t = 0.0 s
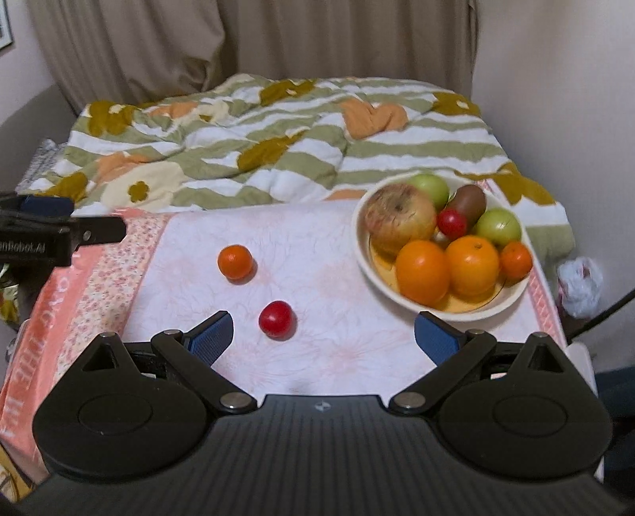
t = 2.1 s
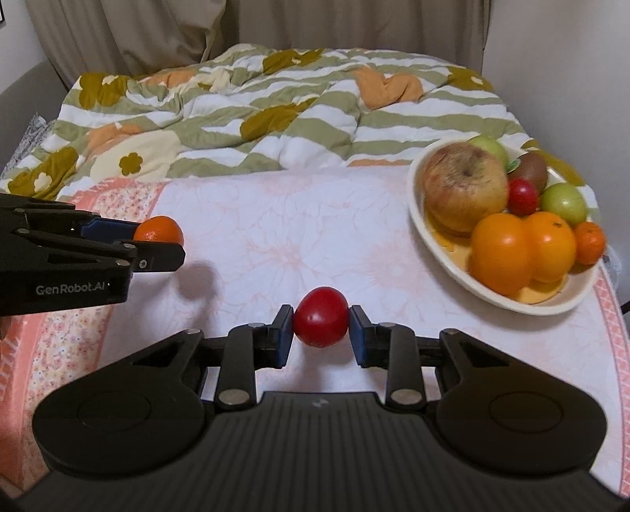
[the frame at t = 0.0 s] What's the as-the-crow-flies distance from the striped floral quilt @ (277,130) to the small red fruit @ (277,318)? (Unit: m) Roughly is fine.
0.73 m
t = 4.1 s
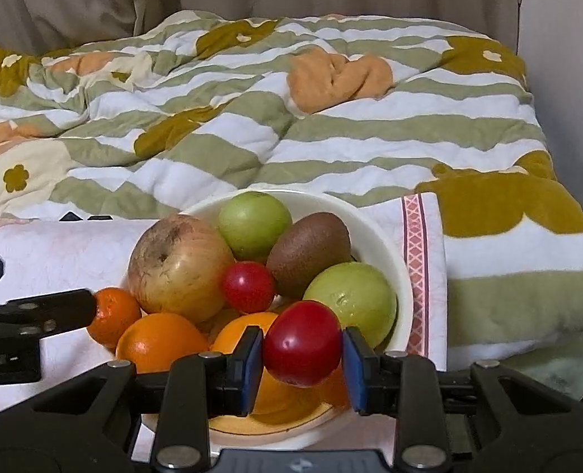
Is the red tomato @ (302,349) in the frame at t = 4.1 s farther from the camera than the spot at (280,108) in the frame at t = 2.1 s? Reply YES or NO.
NO
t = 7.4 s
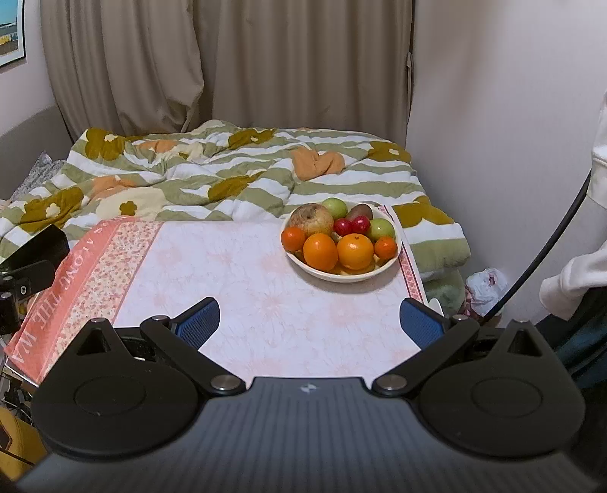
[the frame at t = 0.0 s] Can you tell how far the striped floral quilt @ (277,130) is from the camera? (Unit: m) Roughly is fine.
0.85 m
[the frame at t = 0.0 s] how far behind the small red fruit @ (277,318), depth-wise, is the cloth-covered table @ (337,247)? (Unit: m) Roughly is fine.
0.07 m
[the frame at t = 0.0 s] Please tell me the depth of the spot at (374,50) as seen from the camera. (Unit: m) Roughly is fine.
1.15 m
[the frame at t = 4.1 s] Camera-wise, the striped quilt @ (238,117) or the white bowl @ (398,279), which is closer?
The white bowl
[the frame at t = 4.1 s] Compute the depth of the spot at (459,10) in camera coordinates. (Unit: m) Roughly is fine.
1.15 m
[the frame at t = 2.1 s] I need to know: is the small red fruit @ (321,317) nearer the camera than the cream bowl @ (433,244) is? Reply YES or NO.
YES
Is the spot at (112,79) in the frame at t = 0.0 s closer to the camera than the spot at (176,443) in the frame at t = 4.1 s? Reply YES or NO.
NO
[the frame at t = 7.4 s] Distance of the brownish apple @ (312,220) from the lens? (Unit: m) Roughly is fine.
0.44 m
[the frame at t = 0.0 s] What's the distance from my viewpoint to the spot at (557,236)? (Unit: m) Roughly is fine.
0.43 m
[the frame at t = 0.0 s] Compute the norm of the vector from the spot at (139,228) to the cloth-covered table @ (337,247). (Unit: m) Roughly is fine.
0.29 m
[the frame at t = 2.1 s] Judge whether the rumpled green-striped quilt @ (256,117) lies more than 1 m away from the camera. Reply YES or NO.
NO
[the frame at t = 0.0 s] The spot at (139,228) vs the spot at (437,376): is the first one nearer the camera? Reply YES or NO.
NO
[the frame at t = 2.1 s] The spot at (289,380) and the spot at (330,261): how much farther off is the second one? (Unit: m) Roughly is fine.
0.05 m
